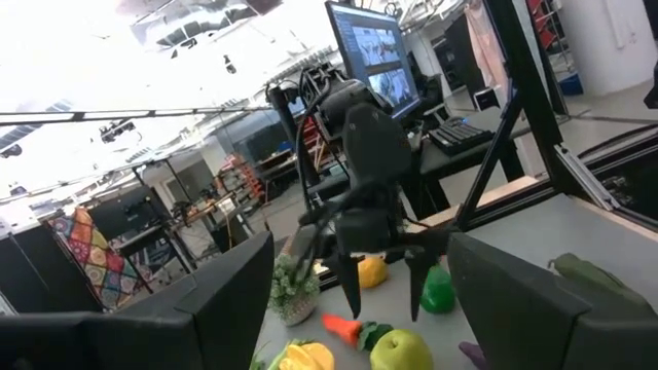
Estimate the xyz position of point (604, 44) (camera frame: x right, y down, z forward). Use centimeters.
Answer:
(274.6, -144.9, 332.9)

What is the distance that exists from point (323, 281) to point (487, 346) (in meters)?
0.73

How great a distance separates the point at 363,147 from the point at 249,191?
5.22m

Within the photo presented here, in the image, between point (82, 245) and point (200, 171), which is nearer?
point (82, 245)

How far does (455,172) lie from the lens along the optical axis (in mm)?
1059

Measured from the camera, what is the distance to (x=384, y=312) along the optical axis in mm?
581

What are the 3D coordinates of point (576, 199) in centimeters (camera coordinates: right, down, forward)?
(45.7, 2.2, 61.8)

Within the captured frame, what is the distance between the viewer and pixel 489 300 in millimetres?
83

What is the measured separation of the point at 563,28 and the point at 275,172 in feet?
13.75

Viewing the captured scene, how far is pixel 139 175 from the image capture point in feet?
15.57

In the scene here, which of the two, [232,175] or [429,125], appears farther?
[232,175]

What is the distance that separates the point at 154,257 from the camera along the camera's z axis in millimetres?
4400

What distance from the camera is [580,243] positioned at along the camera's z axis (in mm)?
507

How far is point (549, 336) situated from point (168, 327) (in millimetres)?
68

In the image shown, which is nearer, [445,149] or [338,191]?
[445,149]

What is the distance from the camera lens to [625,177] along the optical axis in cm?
63.0

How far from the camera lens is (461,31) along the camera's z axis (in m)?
4.70
